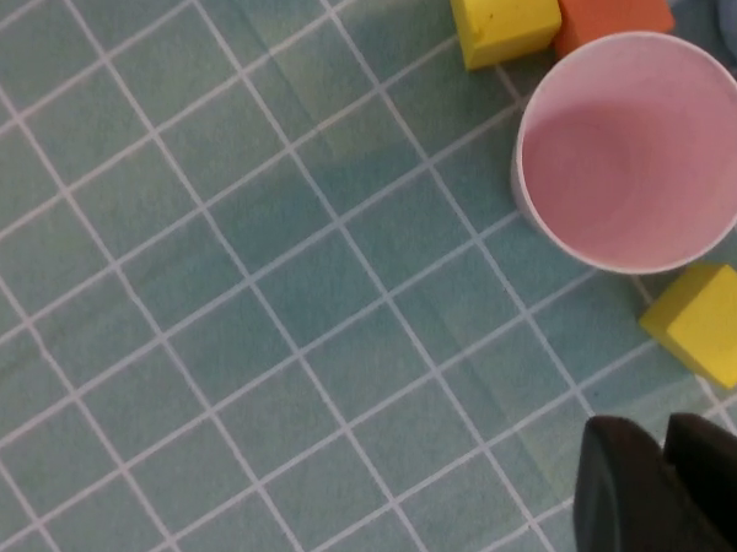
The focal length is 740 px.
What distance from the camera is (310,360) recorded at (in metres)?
0.339

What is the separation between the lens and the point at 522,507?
0.335 meters

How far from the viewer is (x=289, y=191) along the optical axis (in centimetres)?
33.9

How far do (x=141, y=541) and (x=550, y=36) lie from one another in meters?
0.286

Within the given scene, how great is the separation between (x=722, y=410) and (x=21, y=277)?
0.321 m

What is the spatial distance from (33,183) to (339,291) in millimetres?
150

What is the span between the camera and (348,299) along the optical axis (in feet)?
1.109

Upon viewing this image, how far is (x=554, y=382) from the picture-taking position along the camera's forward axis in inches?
13.14

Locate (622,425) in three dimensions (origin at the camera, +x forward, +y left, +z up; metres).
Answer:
(0.109, -0.037, -0.022)

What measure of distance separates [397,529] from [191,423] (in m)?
0.105

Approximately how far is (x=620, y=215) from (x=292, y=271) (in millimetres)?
147

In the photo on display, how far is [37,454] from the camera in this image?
1.135 ft

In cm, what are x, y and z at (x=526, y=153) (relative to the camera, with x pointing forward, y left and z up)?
(33.3, -7.0, 5.4)

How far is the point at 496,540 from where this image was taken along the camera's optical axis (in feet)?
1.103

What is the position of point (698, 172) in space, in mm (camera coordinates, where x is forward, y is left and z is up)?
(287, -125, 39)

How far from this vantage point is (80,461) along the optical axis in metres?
0.345

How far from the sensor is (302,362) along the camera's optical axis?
0.339 meters

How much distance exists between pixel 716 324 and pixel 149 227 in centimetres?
24.4
